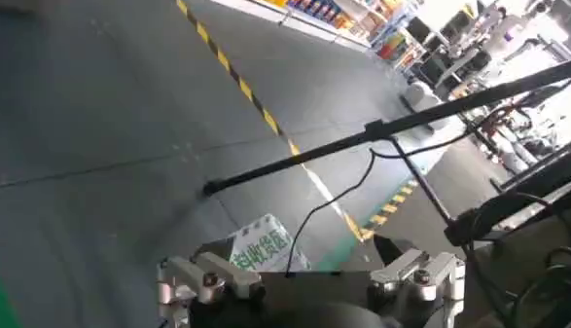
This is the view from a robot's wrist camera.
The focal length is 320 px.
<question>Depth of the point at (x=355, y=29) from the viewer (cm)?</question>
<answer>About 351.9 cm</answer>
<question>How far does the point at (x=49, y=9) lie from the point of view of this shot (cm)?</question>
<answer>About 96.8 cm</answer>
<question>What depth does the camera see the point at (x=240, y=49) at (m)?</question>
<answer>About 1.697 m</answer>
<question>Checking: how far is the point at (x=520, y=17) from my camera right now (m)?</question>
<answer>About 2.787 m</answer>
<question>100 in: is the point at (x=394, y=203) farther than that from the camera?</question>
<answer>No</answer>
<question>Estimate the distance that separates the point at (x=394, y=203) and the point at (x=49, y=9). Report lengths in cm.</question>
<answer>About 157.6 cm</answer>
